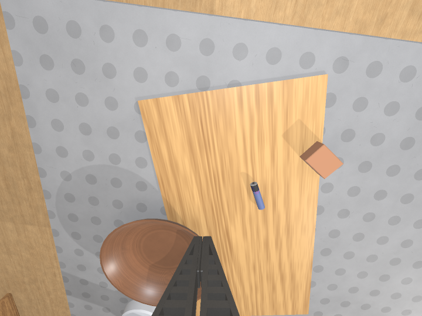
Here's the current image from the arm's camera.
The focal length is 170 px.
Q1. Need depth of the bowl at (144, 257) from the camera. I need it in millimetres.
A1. I'd estimate 312 millimeters.

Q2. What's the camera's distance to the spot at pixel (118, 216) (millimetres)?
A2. Roughly 292 millimeters from the viewpoint.

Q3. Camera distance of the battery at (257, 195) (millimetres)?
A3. 252 millimeters, roughly.

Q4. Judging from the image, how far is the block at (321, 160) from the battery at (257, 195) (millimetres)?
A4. It comes to 96 millimeters.

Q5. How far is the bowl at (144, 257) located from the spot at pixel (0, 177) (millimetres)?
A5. About 1886 millimeters.

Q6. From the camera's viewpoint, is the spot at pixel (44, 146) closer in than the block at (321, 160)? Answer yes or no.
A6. no

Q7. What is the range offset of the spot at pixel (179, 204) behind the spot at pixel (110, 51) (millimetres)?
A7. 65 millimeters, approximately.

